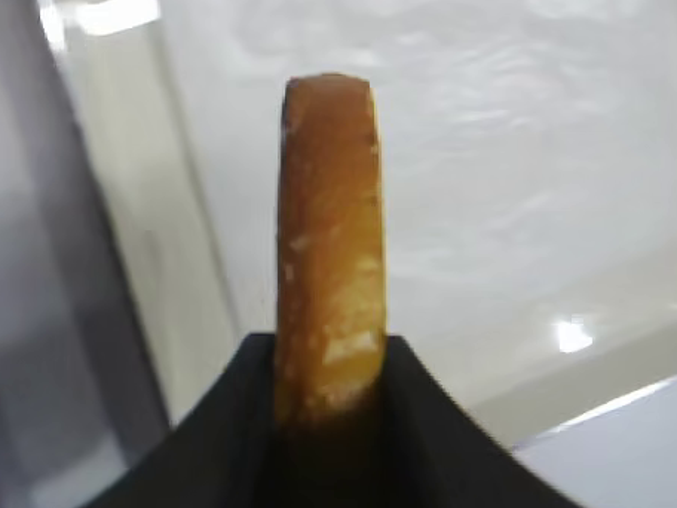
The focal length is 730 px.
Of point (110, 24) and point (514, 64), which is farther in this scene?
point (514, 64)

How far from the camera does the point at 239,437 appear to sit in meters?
0.085

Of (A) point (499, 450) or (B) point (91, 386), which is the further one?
(B) point (91, 386)

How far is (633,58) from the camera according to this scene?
0.963 feet

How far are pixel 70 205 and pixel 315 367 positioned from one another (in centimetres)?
17.6

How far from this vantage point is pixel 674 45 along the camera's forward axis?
0.297 metres

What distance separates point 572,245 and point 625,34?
0.285 ft

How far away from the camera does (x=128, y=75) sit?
24.3 centimetres

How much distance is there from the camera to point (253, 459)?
8.3 centimetres

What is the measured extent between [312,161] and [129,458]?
20.1 cm

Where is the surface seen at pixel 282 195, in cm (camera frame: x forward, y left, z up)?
(11.1, 0.9, 0.9)

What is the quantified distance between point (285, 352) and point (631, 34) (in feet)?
0.807

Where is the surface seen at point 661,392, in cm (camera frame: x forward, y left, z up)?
(33.8, -14.6, -6.2)

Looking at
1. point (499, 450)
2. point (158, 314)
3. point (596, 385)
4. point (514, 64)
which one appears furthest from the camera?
point (596, 385)

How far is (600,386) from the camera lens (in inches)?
12.41

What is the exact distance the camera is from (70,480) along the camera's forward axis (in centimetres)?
26.9

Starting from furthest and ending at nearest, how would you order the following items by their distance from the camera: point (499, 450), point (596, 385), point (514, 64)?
1. point (596, 385)
2. point (514, 64)
3. point (499, 450)

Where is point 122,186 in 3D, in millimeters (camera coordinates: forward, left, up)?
(249, 75, 23)

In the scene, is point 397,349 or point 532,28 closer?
point 397,349

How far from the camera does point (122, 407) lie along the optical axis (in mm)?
269

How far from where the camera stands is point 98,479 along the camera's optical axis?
27.2cm

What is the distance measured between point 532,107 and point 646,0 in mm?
63
